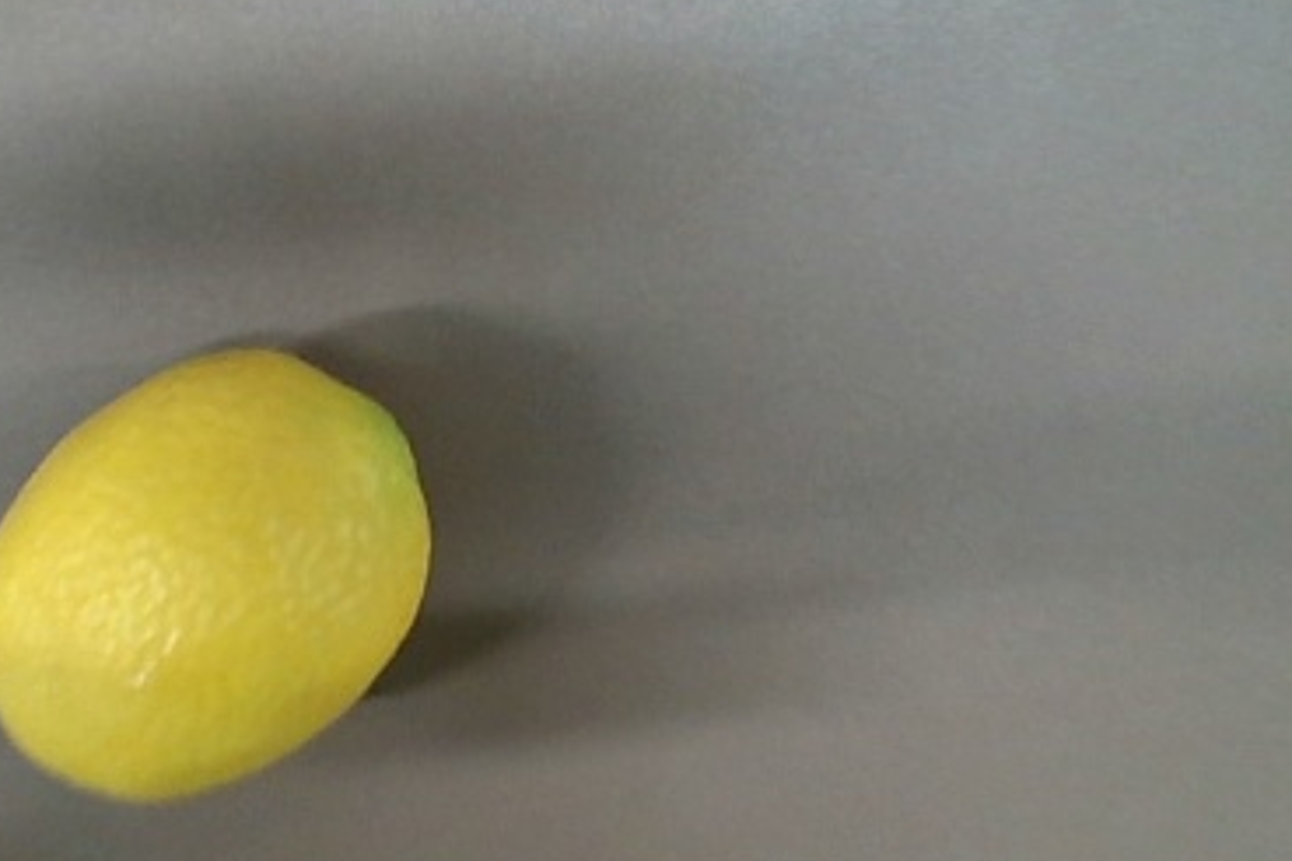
the lemon at 208,568 - width	3.1 inches.
the lemon at 208,568 depth value	7.8 inches.
